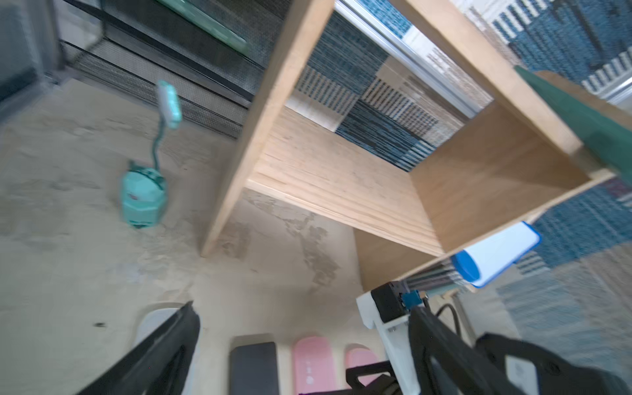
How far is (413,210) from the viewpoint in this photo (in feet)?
1.366

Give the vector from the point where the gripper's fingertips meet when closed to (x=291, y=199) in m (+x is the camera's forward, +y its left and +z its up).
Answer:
(0.180, 0.018, 0.041)

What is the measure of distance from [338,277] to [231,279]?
0.806 ft

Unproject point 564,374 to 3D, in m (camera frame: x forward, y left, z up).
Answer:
(0.121, -0.141, -0.093)

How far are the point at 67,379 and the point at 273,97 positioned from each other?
362 millimetres

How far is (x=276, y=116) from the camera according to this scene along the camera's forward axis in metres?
0.203

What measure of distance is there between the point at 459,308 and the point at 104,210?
36.67 inches

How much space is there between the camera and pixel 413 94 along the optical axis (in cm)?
57.1

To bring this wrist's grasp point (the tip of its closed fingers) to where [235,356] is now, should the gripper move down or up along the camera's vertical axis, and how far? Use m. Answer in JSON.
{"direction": "down", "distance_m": 0.176}

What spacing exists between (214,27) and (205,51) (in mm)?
51

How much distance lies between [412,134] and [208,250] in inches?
24.23

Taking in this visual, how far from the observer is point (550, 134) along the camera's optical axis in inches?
8.94

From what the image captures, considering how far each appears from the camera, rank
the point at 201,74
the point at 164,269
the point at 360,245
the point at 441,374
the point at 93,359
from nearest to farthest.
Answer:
the point at 441,374 < the point at 93,359 < the point at 164,269 < the point at 201,74 < the point at 360,245

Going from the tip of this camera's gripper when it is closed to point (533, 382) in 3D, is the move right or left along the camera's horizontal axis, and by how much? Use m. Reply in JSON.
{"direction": "right", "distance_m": 0.130}

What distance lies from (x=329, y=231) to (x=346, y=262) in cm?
8.3

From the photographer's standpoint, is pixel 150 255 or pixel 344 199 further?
pixel 150 255

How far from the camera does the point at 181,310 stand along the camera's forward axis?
0.284 ft

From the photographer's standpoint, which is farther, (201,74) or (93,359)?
(201,74)

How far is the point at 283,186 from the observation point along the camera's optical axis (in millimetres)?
273

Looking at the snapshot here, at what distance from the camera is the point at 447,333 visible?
79 millimetres

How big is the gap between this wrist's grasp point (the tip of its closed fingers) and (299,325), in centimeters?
35.7

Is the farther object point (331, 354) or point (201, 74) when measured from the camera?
point (201, 74)

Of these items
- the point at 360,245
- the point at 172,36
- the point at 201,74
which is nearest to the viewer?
the point at 172,36

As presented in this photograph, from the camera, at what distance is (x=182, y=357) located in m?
0.080

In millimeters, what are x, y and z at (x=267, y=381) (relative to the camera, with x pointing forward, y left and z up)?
(316, 55, -253)

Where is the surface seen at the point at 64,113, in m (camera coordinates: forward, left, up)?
(0.418, 0.458, 0.139)

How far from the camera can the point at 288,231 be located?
1.695ft
